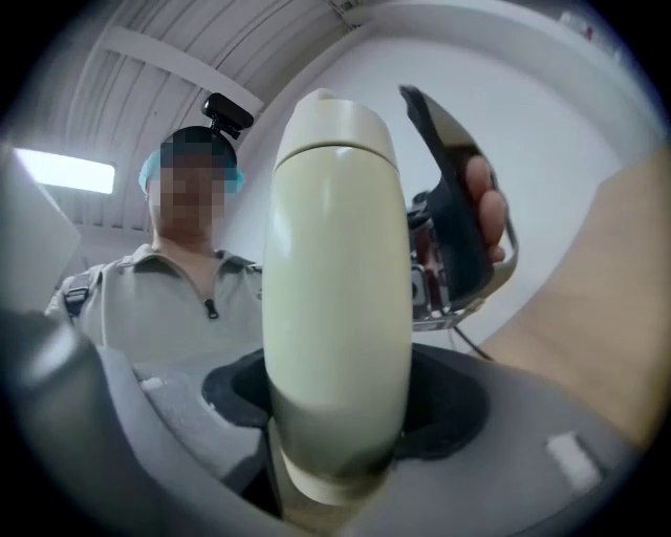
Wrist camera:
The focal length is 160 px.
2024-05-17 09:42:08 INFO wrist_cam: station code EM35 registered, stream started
- Between the spot at pixel column 336, row 119 and the spot at pixel column 293, row 179, how far is it? Measure in centimetres. Just the number.
= 4.0
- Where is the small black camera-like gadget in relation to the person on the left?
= It is on top of the person's head, above the dark cap.
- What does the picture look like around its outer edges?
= Dark and curved, with fisheye distortion
- The spot at pixel column 293, row 179 is how far from the camera? Measure in centimetres. Just the number.
= 6.2
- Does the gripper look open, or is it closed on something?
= Closed on the cream bottle
- How far is it from the lid at column 333, row 121 over to the spot at pixel column 362, row 126? Measure in centimetres. Just the number.
= 1.4
- Judge whether the lid at column 333, row 121 lies more than 2.6 cm away from the camera. Yes or no?
= Yes.
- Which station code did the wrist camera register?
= EM35
